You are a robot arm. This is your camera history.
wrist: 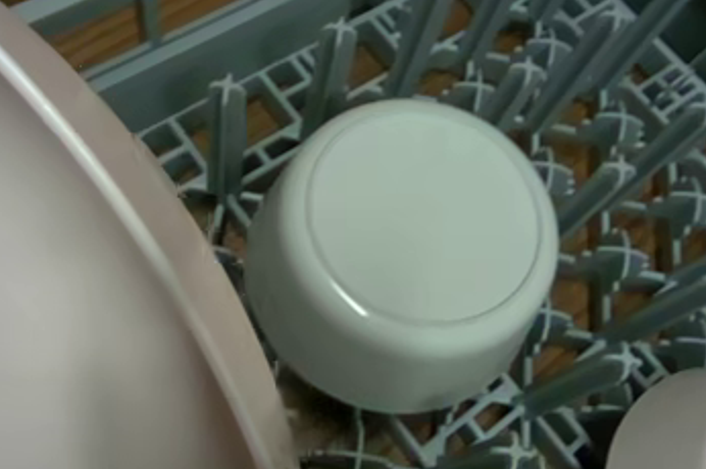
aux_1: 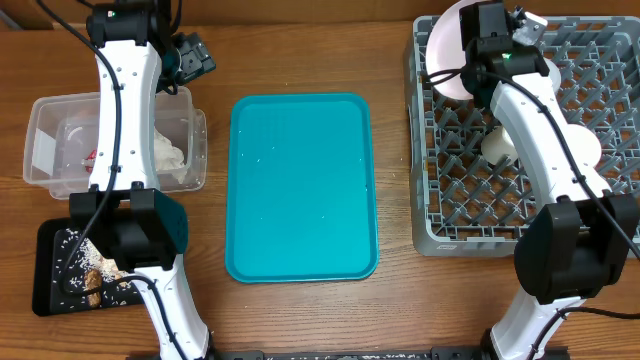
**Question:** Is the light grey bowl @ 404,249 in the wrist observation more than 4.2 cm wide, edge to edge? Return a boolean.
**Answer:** true

